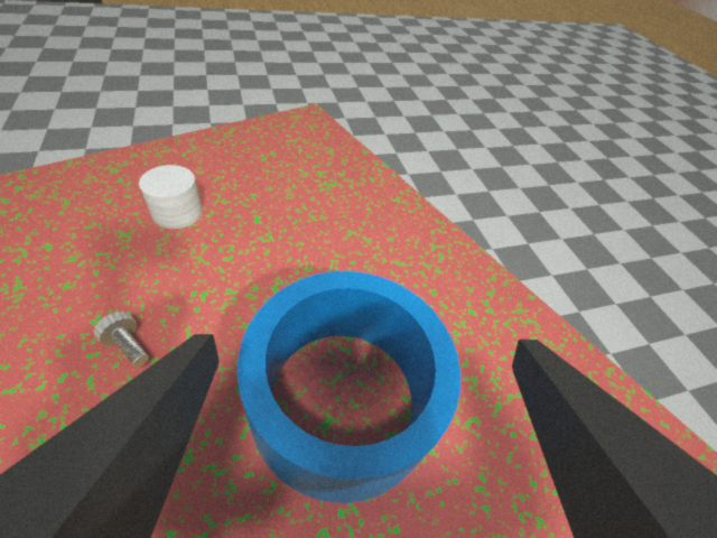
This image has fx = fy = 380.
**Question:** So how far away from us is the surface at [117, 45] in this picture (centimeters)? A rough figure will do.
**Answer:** 45

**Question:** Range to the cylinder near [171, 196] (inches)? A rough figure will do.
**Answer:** 10

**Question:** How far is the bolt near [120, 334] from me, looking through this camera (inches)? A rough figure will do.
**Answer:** 8

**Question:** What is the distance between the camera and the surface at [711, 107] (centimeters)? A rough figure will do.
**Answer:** 54

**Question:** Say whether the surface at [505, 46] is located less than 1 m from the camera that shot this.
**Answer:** yep

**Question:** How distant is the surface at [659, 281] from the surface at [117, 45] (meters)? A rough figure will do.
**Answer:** 0.60

